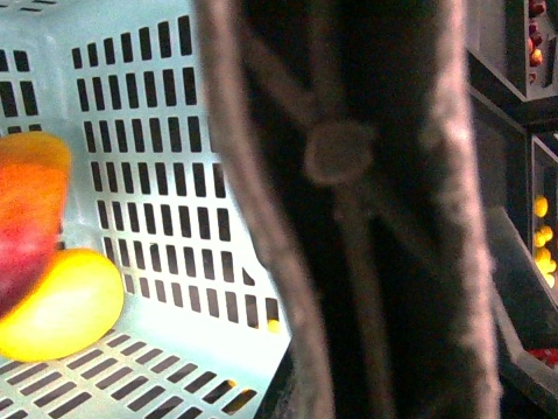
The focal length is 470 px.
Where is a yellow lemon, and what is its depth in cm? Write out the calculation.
Location: (58, 306)
Edges: (18, 360), (111, 262)
Span in pixels = √((111 − 18)² + (360 − 262)²) = 135 px
True span ≈ 8.2 cm
Depth = focal length × true span ÷ span in pixels = 470 × 8.2 ÷ 135 = 28.5 cm
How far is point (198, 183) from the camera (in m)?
0.28
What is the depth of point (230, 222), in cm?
28.2
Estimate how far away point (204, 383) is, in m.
0.28
